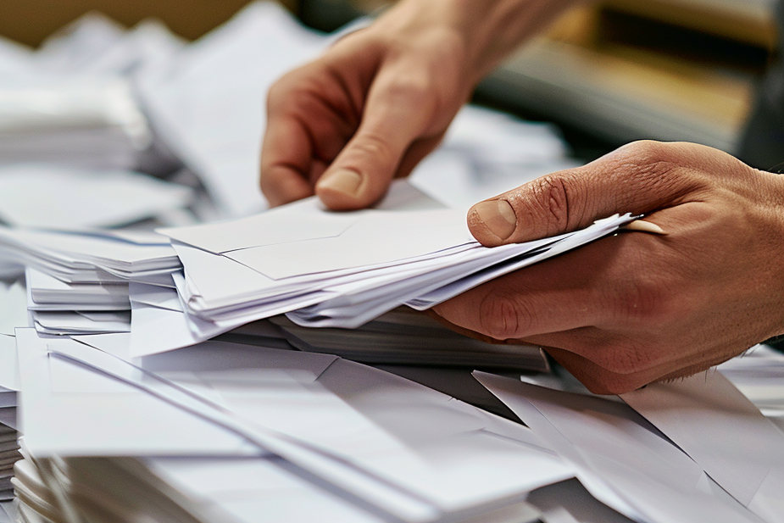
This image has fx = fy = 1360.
The z-distance from the camera to the pile of paper near (344, 263) is 48.5 cm.
Relative to the camera, point (711, 167) sits at a depth of 48.6 cm.
The depth of point (608, 382) is 49.1 cm.
